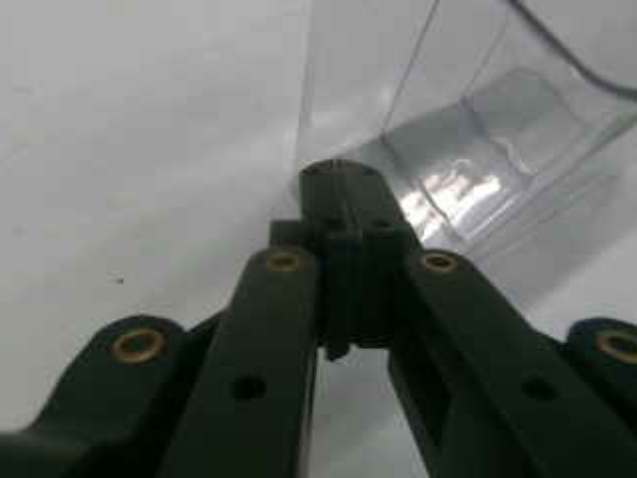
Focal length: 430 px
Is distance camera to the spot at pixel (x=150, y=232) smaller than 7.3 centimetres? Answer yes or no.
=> no
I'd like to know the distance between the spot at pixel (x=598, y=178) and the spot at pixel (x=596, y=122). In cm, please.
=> 2.9 centimetres
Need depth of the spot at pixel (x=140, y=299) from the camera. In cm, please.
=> 13.0 centimetres
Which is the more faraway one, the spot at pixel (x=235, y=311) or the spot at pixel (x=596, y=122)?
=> the spot at pixel (x=596, y=122)
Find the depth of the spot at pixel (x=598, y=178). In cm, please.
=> 17.1 centimetres
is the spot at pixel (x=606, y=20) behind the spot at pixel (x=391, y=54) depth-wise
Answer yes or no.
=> yes
